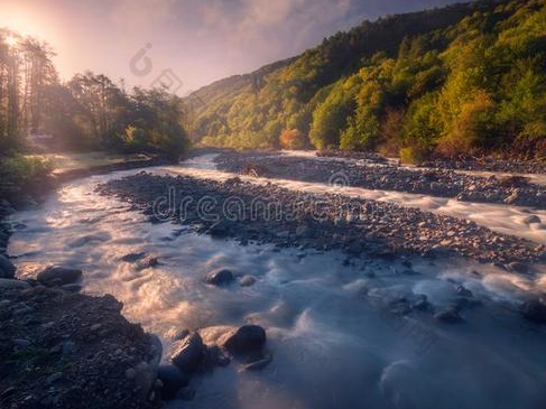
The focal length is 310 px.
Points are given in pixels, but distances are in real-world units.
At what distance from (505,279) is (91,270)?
7.97 meters

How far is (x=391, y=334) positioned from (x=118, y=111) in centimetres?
4638

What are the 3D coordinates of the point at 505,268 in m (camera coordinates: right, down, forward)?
(4.36, 1.19, 5.71)

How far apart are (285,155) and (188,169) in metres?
11.0

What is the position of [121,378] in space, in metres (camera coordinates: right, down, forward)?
(-1.44, 1.65, 3.01)

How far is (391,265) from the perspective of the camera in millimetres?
6155

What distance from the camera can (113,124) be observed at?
40770 mm

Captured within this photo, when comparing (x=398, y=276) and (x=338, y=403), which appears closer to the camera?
(x=338, y=403)

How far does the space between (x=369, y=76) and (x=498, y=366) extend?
140 feet

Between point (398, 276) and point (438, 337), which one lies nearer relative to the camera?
point (438, 337)

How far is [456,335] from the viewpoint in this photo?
4.25 m

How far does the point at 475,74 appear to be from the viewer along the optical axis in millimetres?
21094

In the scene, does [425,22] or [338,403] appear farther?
[425,22]

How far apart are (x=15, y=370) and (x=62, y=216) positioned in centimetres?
935

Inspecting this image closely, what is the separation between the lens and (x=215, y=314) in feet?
16.2

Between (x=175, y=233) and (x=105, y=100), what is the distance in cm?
4505

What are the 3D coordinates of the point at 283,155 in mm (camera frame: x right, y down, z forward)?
(1089, -5248, 32309)

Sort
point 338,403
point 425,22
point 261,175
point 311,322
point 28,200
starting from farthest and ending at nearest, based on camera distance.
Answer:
point 425,22
point 261,175
point 28,200
point 311,322
point 338,403

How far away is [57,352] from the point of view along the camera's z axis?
130 inches

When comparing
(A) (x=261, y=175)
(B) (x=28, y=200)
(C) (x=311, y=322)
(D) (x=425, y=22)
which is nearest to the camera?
(C) (x=311, y=322)

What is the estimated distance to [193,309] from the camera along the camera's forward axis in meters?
5.04

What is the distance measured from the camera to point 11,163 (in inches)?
630

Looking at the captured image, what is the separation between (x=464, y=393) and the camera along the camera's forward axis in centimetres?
344
